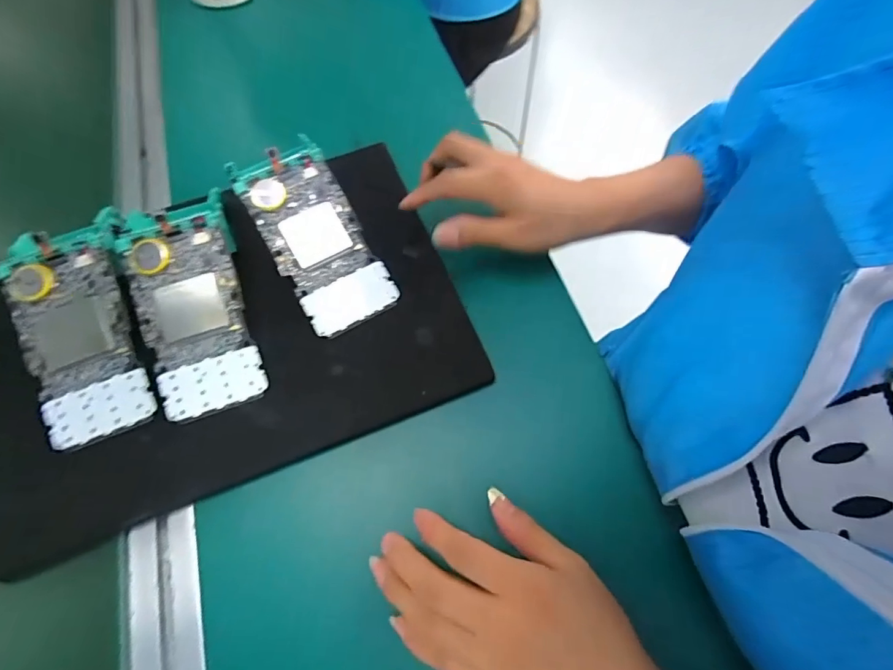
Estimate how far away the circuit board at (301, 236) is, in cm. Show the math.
Endpoints: (269, 148), (365, 321)
True span: about 14.8 cm
Apparent span = sqrt((365 - 269)^2 + (321 - 148)^2) = 198 px
Focal length: about 460 px
Distance from the camera = focal length * true span / apparent span = 460 * 14.8 / 198 = 34.4 cm
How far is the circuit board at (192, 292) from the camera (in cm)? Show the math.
Endpoints: (164, 210), (223, 409)
True span: about 14.5 cm
Apparent span = sqrt((223 - 164)^2 + (409 - 210)^2) = 208 px
Distance from the camera = focal length * true span / apparent span = 460 * 14.5 / 208 = 32.1 cm
